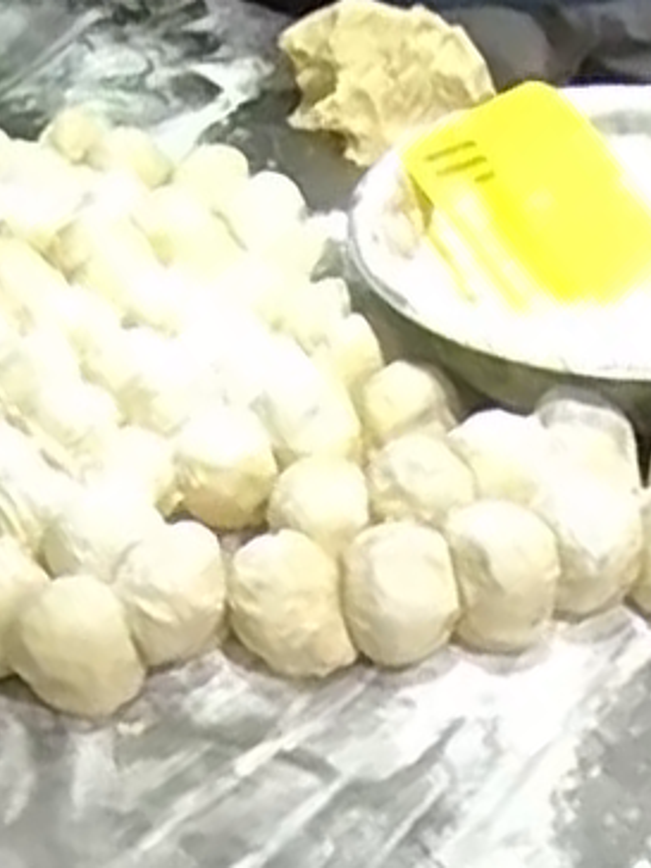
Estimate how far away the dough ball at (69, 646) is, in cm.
64.3
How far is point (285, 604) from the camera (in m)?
0.627
